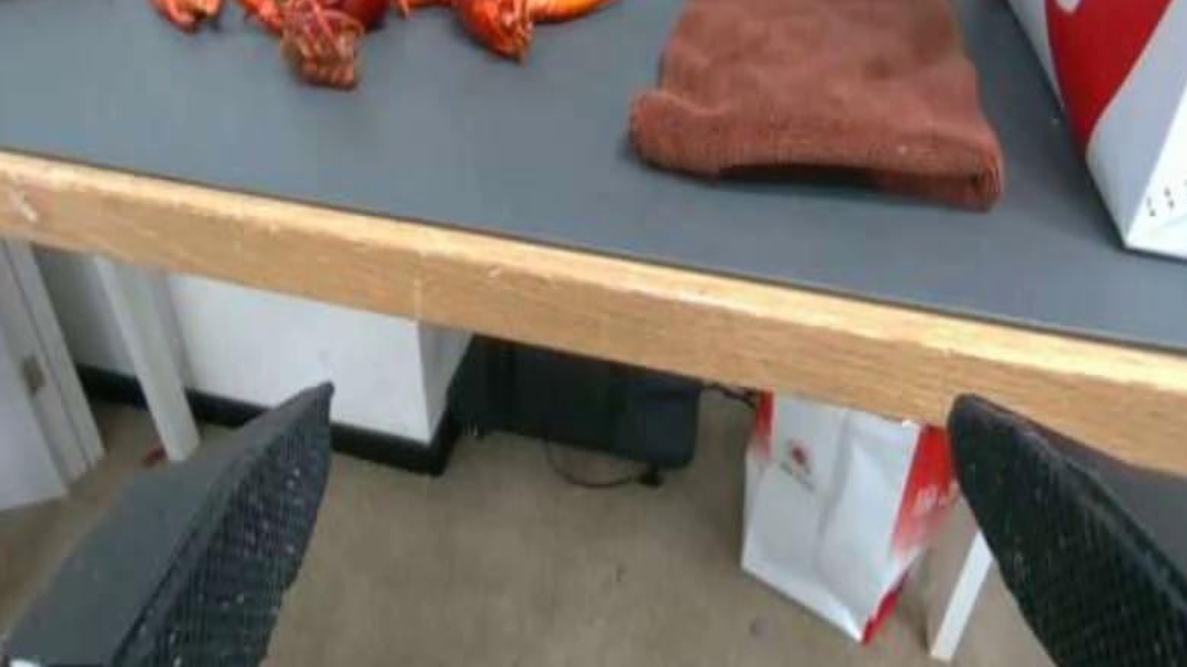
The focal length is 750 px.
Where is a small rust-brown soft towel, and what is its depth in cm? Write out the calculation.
Location: (809, 57)
Edges: (667, 46), (975, 84)
Apparent size = sqrt((975 - 667)^2 + (84 - 46)^2) = 310 px
Real size: about 12.6 cm
Distance from the camera = focal length * real size / apparent size = 750 * 12.6 / 310 = 30.5 cm
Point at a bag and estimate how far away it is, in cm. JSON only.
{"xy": [849, 491], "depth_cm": 102.6}
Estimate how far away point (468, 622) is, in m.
1.15
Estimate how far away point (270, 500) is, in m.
0.10
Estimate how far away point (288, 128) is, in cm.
30.0
